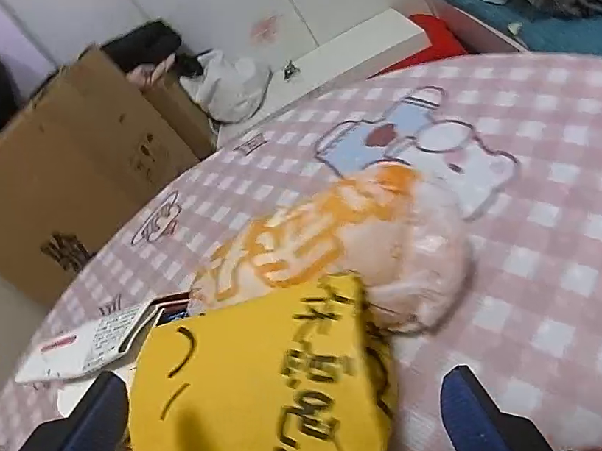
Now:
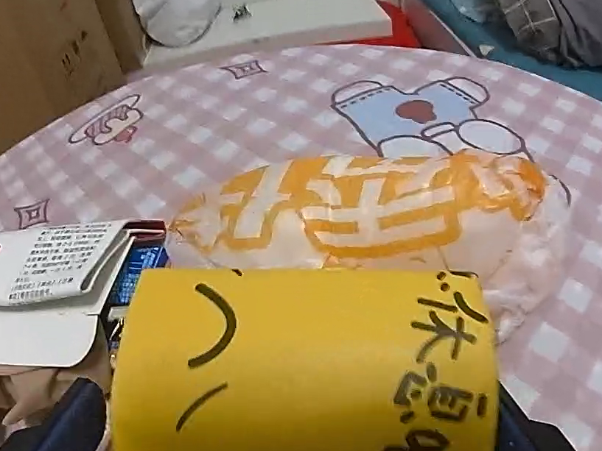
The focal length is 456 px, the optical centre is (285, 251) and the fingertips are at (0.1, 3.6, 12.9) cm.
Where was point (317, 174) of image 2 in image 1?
[262, 229]
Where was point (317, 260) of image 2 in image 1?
[264, 293]
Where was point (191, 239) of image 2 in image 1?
[202, 300]
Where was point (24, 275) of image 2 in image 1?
[90, 352]
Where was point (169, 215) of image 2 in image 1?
[190, 286]
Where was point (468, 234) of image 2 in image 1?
[349, 244]
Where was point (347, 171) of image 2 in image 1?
[280, 220]
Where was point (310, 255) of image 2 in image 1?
[262, 291]
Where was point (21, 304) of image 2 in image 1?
[90, 372]
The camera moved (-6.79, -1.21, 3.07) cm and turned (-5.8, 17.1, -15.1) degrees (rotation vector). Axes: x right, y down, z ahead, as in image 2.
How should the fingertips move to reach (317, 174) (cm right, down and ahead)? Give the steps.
In image 1: (262, 229)
Lens distortion: small
Without the rotation = (262, 229) rotated by (5.8, -17.1, 15.1) degrees = (133, 155)
Disparity in x = 133 - 317 = -184 px
Pixels from centre = 133 - 285 = -152 px
Depth = (focal length × move right - pixels from centre × move ahead) / disparity = (456 × (-6.79) - (-152) × 3.07) / (-184) = (-3096.24 - (-466.64)) / (-184) = -2629.6 / (-184) = 14.3 cm
Right of the camera = (x - centre x) × depth / focal length = (317 - 285) × 14.3 / 456 = 1.0 cm
Down from the camera = (y - centre y) × depth / focal length = (174 - 251) × 14.3 / 456 = -2.4 cm
From the fingertips = (right, down, depth) - fingertips = (1.0, -2.4, 14.3) - (0.1, 3.6, 12.9) = (0.9, -6.0, 1.4) cm
Between the fingers? no
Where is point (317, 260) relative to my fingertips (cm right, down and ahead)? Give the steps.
In image 1: (264, 293)
Lens distortion: small
Without the rotation = (264, 293) rotated by (5.8, -17.1, 15.1) degrees = (118, 222)
Disparity in x = 118 - 317 = -199 px
Pixels from centre = 118 - 285 = -167 px
Depth = (focal length × move right - pixels from centre × move ahead) / disparity = (456 × (-6.79) - (-167) × 3.07) / (-199) = (-3096.24 - (-512.69)) / (-199) = -2583.55 / (-199) = 13.0 cm
Right of the camera = (x - centre x) × depth / focal length = (317 - 285) × 13.0 / 456 = 0.9 cm
Down from the camera = (y - centre y) × depth / focal length = (260 - 251) × 13.0 / 456 = 0.3 cm
From the fingertips = (right, down, depth) - fingertips = (0.9, 0.3, 13.0) - (0.1, 3.6, 12.9) = (0.8, -3.3, 0.1) cm
Between the fingers? no
